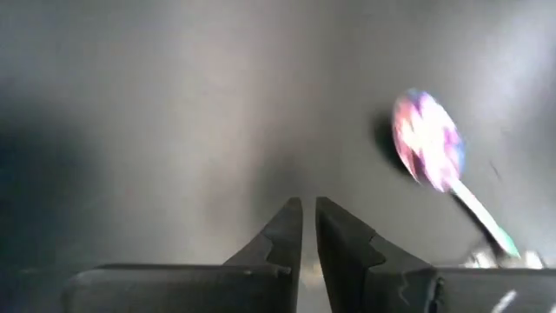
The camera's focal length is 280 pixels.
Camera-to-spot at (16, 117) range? Depth: 18.5 cm.
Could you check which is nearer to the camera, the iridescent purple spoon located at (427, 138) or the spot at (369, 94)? Pretty sure it's the iridescent purple spoon located at (427, 138).
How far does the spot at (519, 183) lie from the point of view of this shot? The camera is 20.0 cm from the spot at (519, 183).
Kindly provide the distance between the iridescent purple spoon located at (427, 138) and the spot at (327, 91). Around 7.1 cm, point to point.
